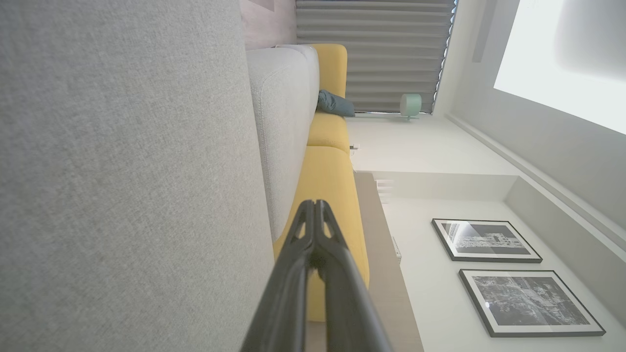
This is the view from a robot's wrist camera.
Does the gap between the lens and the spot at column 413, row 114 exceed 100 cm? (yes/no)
yes
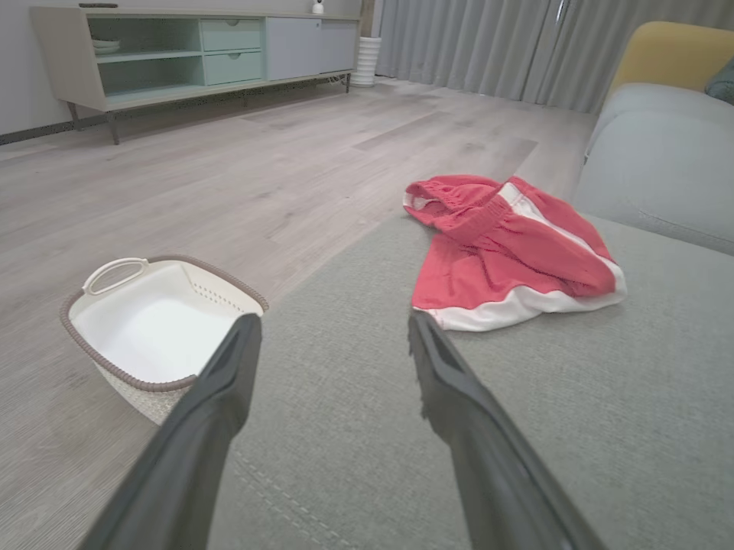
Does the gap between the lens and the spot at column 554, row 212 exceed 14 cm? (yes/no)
yes
